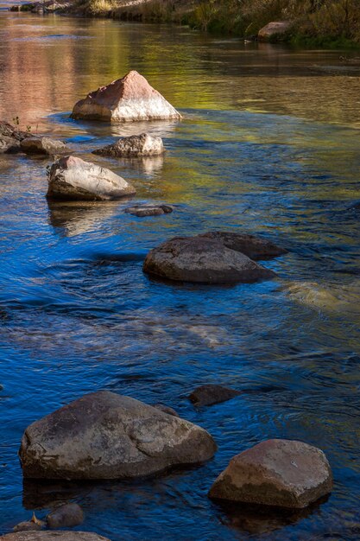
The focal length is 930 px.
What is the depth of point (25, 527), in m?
4.469
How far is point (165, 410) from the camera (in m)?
5.520
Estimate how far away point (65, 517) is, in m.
4.605
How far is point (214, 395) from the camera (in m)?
5.996
